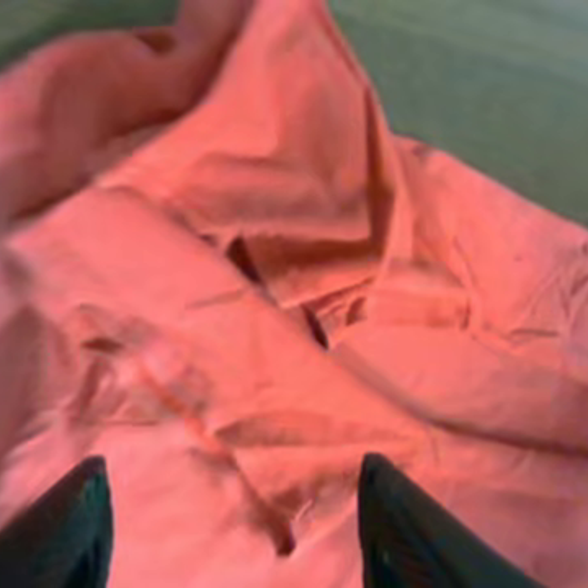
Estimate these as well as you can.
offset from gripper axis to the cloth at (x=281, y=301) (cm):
1.9 right / 3.3 down
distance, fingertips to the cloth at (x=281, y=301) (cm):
14.3
